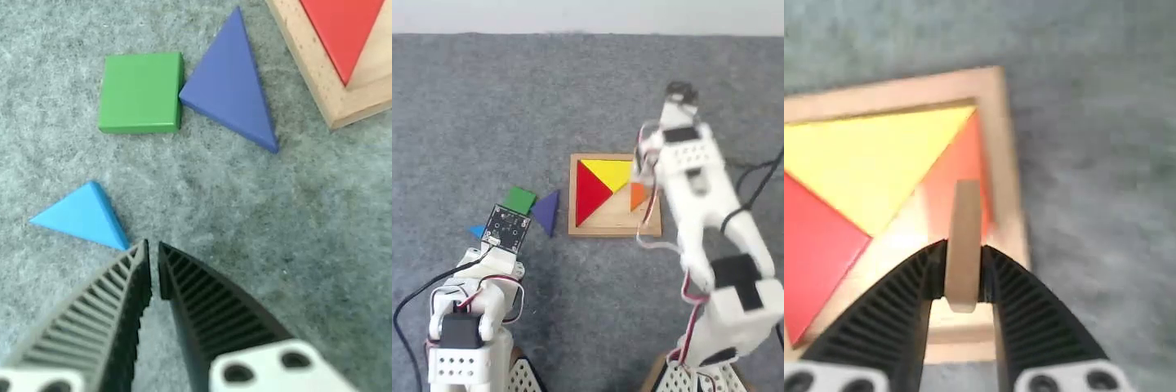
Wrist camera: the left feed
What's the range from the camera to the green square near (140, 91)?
0.160 m
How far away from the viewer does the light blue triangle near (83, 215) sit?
0.147 m
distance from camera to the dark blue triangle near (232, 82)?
0.155 m
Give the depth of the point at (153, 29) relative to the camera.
0.174 m
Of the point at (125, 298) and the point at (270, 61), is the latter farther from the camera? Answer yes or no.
yes
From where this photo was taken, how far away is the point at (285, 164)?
0.149 m
